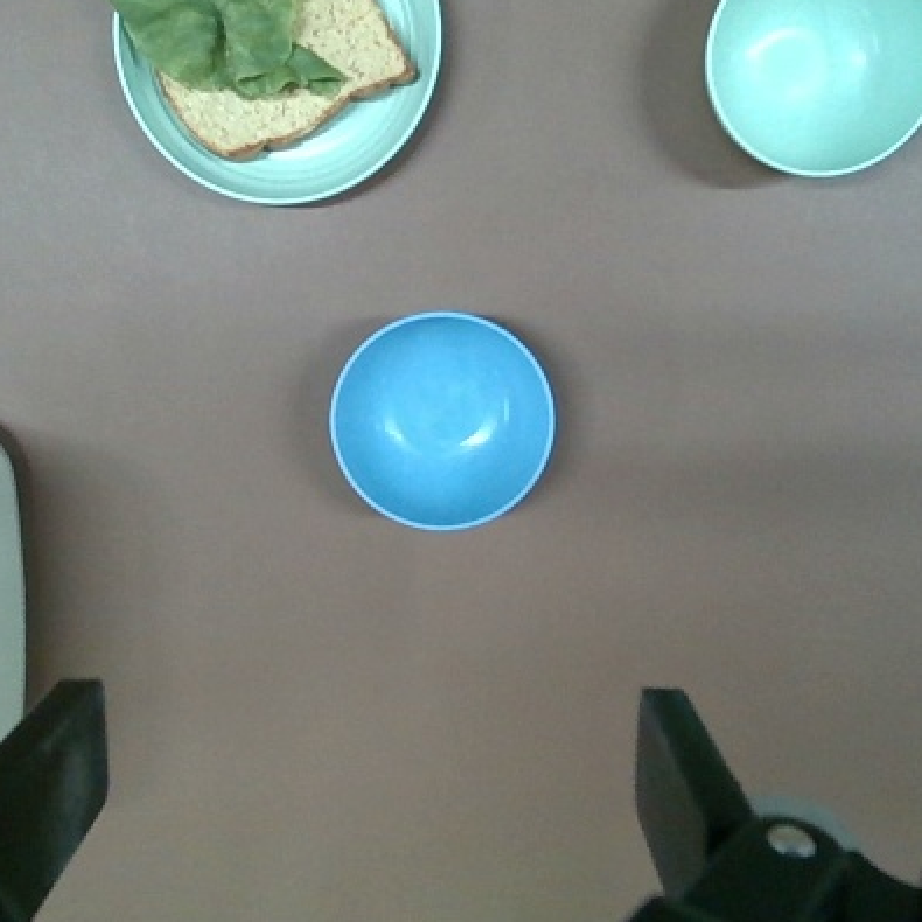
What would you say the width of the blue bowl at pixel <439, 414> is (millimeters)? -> 139 mm
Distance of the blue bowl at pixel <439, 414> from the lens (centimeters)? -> 59.8 cm
